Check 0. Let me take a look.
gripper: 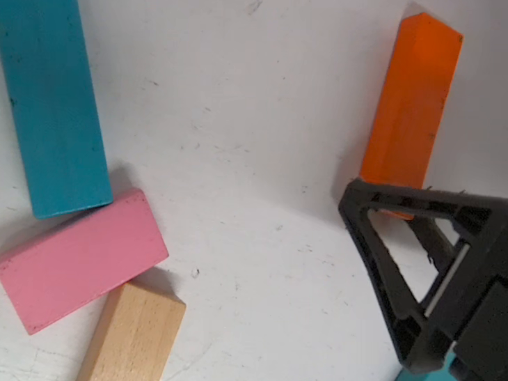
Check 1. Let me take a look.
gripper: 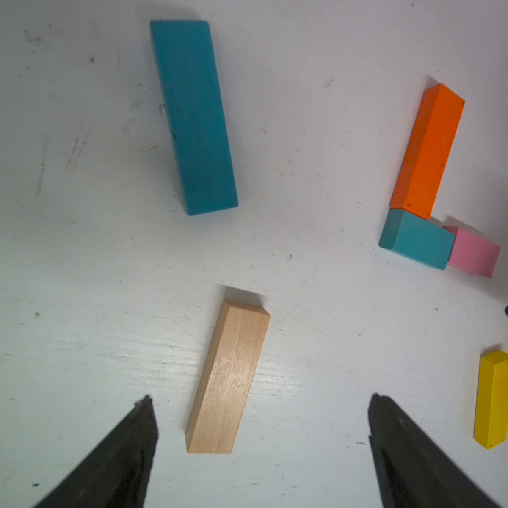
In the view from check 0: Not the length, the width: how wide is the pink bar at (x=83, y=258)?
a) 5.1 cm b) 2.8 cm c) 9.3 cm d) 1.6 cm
b
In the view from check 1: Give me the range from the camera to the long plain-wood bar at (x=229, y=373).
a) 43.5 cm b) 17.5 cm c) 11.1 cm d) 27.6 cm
b
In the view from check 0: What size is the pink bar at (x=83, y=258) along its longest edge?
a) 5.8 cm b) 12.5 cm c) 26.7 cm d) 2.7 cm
a
